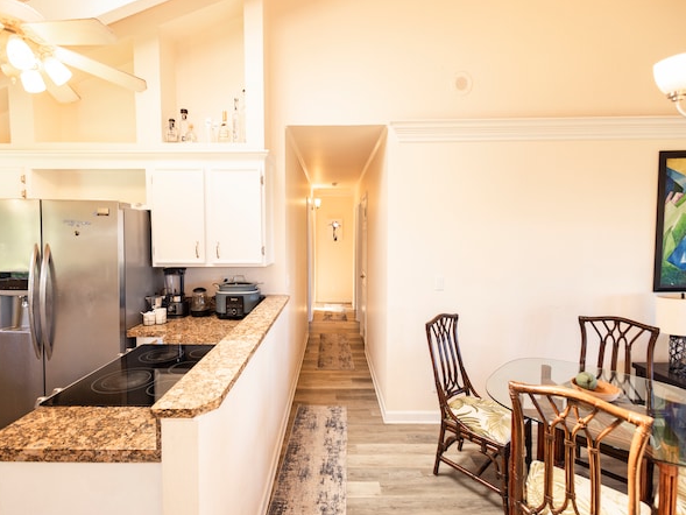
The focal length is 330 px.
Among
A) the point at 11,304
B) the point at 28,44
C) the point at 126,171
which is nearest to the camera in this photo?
the point at 28,44

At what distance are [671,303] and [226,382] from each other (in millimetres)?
3041

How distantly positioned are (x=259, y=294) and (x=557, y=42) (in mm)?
3213

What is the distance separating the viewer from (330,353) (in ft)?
15.2

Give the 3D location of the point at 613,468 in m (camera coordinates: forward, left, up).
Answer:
(2.39, -1.89, -1.48)

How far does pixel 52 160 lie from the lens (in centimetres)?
248

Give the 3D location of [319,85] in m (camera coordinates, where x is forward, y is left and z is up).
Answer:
(2.83, 0.20, 1.46)

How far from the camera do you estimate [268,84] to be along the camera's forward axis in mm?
2763

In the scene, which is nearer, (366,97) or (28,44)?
(28,44)

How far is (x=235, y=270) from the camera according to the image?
9.57 ft

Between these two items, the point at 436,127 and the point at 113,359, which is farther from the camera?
the point at 436,127

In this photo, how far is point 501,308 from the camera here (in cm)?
289

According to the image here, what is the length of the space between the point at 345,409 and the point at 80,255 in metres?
2.47

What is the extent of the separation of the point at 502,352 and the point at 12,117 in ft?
14.4

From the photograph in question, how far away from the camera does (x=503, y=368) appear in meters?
2.27

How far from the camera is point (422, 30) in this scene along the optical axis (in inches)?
110

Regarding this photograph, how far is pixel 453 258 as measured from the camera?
2872mm

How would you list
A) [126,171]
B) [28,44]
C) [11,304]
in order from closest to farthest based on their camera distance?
[28,44] → [11,304] → [126,171]

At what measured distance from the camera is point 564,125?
9.11ft

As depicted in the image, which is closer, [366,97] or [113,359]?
[113,359]

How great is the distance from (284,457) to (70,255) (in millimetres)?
2017

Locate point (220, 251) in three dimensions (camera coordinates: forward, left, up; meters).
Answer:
(2.57, 0.96, 0.05)

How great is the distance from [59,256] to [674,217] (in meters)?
4.66
